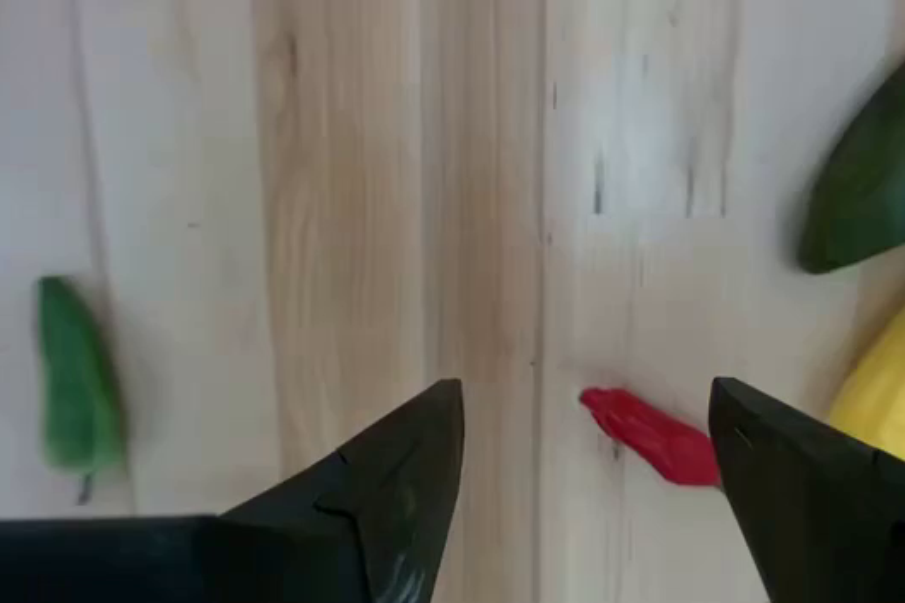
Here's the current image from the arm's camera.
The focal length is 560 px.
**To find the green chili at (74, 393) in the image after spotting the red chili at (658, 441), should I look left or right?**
left

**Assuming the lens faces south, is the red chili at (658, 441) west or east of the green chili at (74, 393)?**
west

